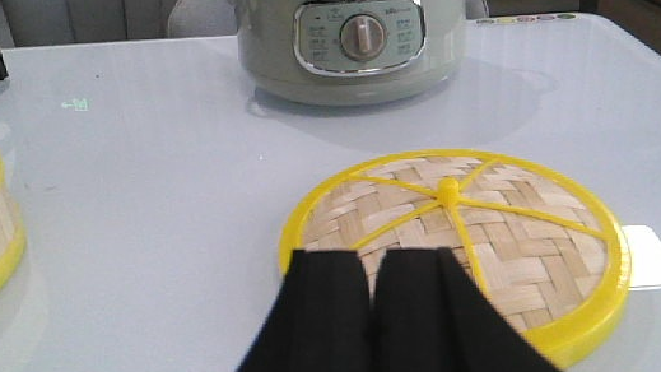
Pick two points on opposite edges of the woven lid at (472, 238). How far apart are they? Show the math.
Physical size ≈ 21.5 cm
Opposite edges: (320, 185), (626, 292)
Size in the image = √((626 - 320)² + (292 - 185)²) = 324 px
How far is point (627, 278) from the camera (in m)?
0.356
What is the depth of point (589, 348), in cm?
32.5
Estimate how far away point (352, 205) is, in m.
0.417
